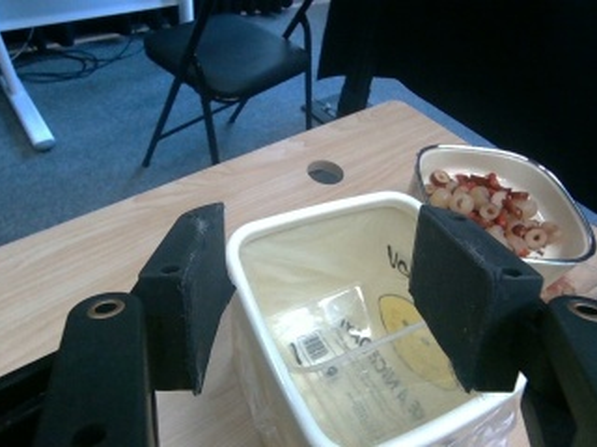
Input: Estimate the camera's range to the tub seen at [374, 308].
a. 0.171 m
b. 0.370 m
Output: b
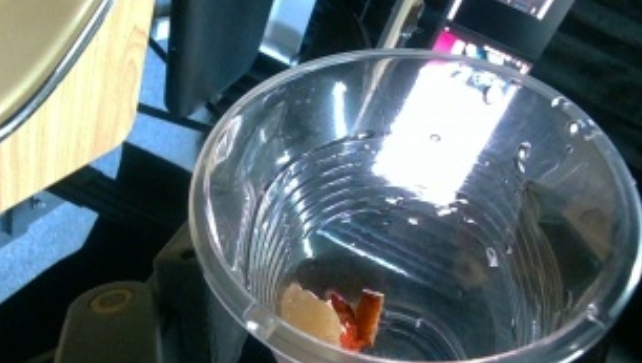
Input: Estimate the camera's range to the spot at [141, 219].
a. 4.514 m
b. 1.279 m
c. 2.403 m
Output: b
